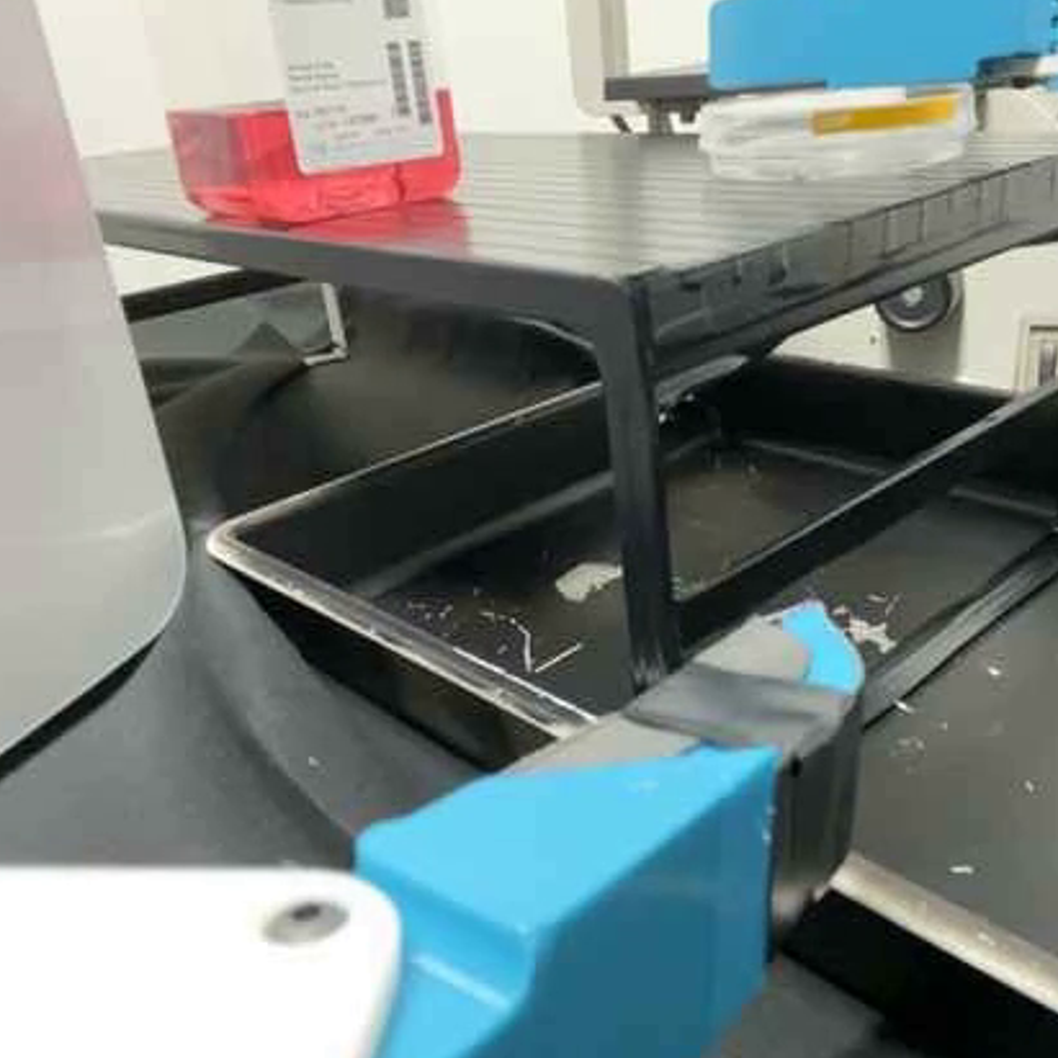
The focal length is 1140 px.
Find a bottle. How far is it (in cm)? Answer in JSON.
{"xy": [289, 14], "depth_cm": 35.8}
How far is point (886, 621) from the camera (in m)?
0.43
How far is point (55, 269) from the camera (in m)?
0.40
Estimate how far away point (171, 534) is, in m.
0.46
